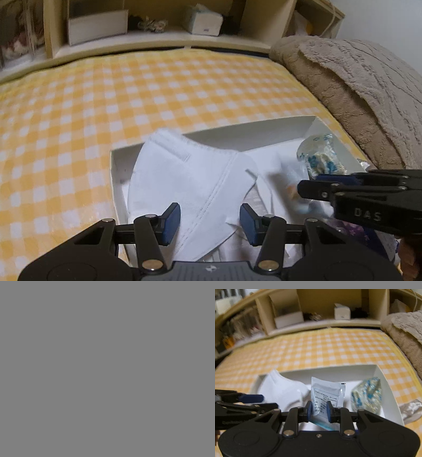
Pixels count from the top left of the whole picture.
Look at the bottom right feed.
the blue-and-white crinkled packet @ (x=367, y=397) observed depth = 16.0 centimeters
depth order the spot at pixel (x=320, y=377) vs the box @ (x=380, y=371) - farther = the spot at pixel (x=320, y=377)
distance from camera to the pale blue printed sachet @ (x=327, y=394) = 13.6 centimeters
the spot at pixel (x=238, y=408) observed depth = 10.3 centimeters
